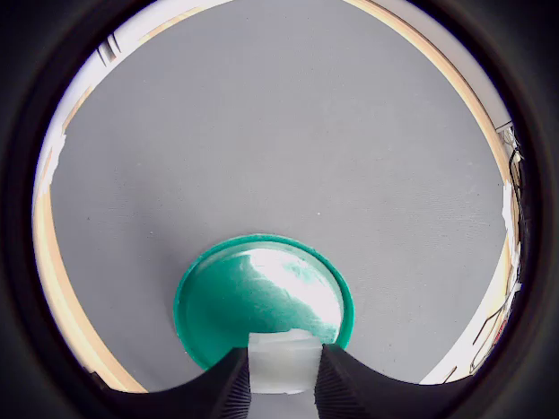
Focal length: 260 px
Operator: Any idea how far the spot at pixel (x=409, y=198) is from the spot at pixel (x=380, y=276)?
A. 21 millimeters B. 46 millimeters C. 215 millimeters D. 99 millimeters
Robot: B.
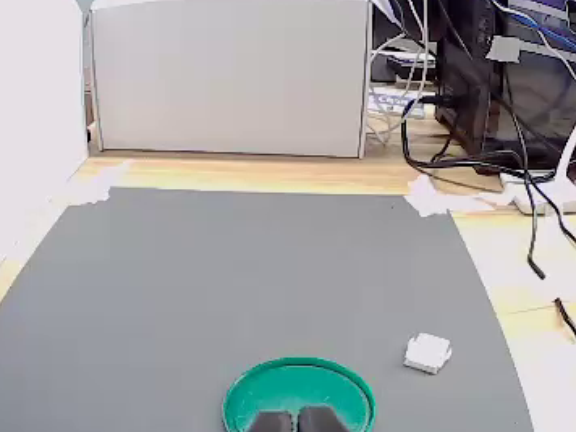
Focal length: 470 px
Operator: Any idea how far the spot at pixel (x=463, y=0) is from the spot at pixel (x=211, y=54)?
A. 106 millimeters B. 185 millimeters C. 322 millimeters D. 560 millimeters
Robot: C.
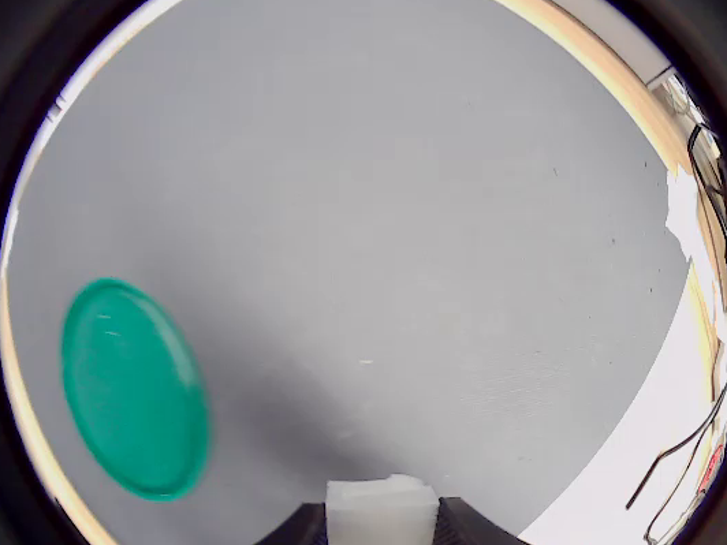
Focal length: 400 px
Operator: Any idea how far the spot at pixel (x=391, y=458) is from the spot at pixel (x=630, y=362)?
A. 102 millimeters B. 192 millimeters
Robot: A.
